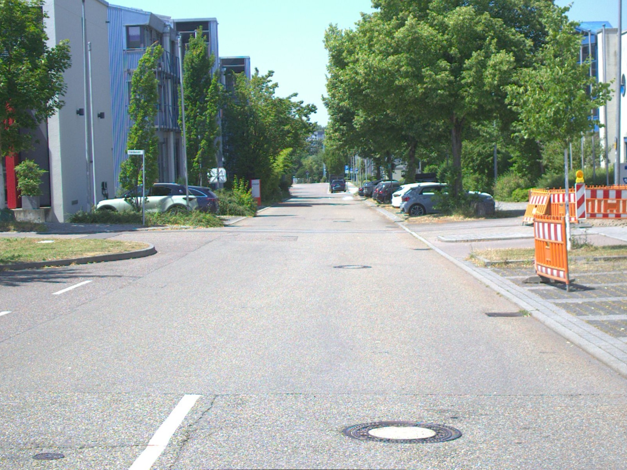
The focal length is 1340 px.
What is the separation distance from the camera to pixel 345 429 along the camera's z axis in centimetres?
910

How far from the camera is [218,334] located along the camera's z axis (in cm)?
1487

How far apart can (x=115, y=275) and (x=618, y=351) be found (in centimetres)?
1311

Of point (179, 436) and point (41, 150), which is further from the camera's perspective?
point (41, 150)

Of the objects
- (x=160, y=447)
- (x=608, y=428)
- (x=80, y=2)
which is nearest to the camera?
(x=160, y=447)

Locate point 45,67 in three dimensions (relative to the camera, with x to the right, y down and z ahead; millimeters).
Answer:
(-9325, -5776, 46524)

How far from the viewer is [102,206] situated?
49.7 meters

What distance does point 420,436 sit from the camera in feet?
29.2

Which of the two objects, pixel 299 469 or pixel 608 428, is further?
pixel 608 428

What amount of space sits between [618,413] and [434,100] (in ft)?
146

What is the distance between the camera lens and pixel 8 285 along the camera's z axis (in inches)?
871

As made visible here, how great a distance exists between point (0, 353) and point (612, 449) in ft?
22.7

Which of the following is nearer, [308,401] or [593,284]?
[308,401]

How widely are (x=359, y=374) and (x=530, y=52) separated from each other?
4078 cm

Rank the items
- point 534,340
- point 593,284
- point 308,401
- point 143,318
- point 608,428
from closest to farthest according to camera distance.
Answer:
1. point 608,428
2. point 308,401
3. point 534,340
4. point 143,318
5. point 593,284

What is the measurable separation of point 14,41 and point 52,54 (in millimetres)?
1826

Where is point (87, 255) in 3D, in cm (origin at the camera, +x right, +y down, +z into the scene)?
(-476, 43, 2819)

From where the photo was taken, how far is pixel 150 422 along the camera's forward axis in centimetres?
921

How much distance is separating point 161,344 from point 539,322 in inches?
190

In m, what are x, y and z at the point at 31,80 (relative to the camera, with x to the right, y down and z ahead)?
(-9.49, -5.17, 45.08)

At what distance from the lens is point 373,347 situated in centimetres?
1367

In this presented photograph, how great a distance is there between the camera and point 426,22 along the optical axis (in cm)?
4928

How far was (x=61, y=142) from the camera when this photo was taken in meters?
51.7
